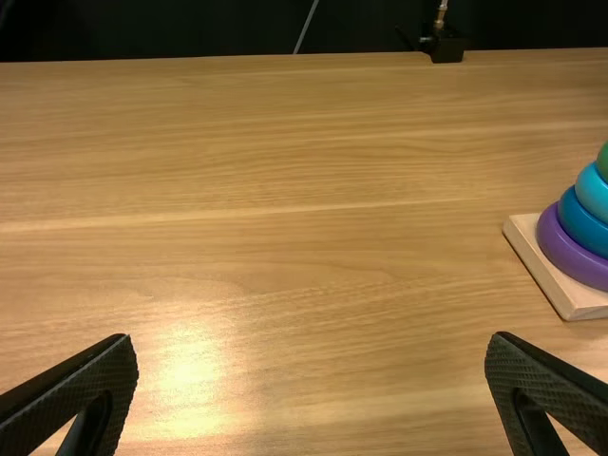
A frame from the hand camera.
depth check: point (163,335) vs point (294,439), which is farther Point (163,335).
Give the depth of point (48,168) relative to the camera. 34.9 cm.
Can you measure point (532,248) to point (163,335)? 25.4 cm.
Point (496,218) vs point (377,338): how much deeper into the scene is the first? 7.9 cm.
